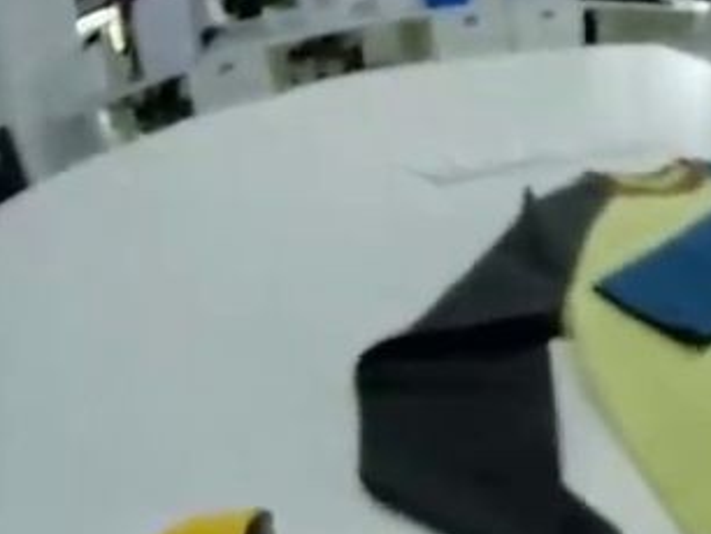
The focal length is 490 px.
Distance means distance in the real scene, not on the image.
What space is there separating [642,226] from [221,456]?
0.354 meters

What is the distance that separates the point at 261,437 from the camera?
0.902 feet

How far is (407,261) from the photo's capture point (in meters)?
0.387

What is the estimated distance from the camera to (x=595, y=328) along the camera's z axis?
27.3 centimetres

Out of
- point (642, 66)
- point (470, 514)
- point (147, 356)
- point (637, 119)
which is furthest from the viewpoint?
point (642, 66)

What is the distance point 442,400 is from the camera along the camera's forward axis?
259mm

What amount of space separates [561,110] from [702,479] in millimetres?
575

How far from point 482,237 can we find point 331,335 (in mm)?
150

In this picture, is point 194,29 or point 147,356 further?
point 194,29

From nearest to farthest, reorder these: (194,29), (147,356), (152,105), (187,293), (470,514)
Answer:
(470,514) < (147,356) < (187,293) < (194,29) < (152,105)

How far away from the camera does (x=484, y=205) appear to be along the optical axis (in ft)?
1.423

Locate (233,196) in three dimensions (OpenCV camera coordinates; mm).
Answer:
(-151, -84, 584)

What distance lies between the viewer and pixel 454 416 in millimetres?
249

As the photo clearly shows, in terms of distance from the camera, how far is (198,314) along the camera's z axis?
1.296 feet

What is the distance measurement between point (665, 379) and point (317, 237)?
0.314 m

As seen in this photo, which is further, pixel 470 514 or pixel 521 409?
pixel 521 409

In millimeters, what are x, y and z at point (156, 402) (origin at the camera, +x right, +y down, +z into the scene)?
(-147, 88, 322)

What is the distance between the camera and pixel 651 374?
0.234 metres

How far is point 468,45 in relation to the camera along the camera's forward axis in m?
2.198

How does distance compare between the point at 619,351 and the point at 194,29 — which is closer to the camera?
the point at 619,351

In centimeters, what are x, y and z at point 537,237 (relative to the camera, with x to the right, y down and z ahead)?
(13.9, -2.3, 36.1)

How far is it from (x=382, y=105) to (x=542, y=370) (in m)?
0.613

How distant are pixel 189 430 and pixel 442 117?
53.8 cm
